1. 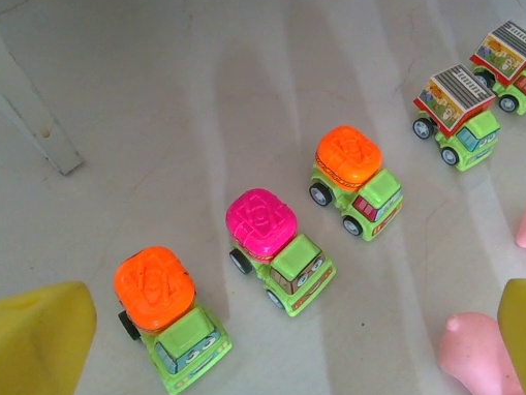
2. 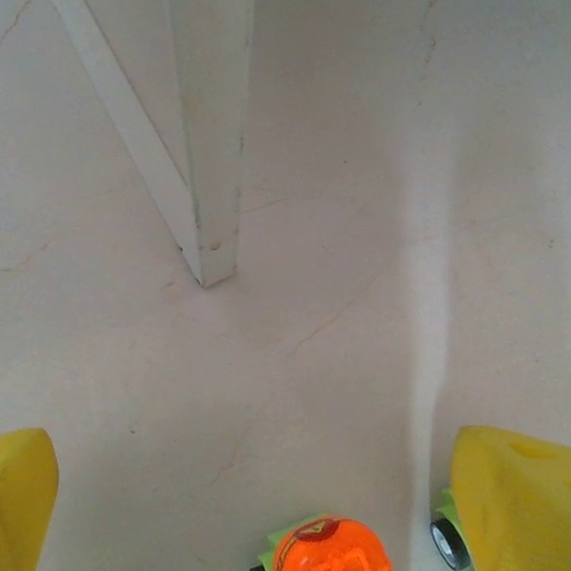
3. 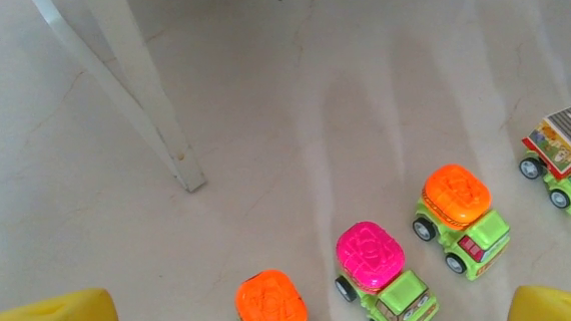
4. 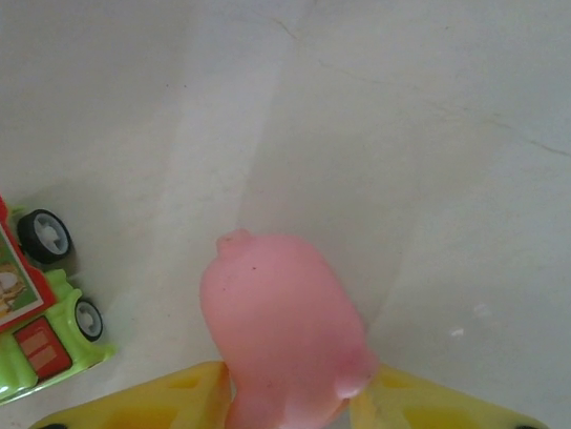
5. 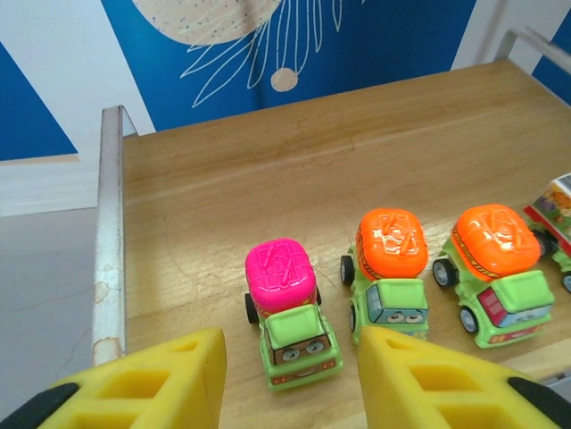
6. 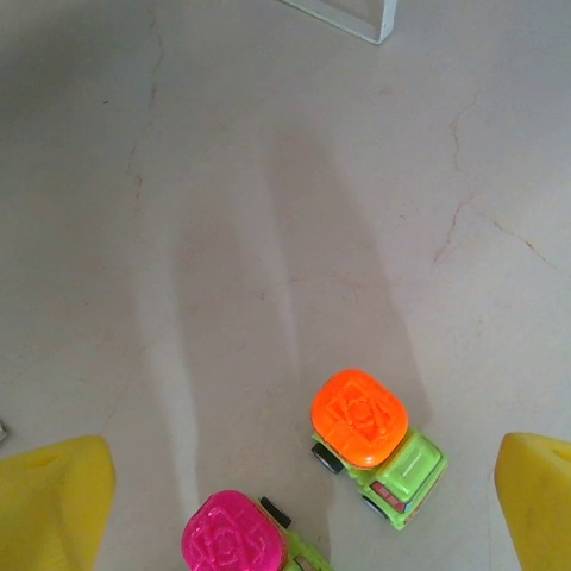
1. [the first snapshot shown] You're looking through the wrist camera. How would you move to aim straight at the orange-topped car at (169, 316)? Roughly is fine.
0.04 m left and 0.05 m down, then it's aligned.
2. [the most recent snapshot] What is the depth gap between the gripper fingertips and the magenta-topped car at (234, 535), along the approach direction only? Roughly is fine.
I'd say 0.02 m.
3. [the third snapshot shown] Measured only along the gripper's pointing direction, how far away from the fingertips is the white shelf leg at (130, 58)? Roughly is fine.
Close to 0.08 m.
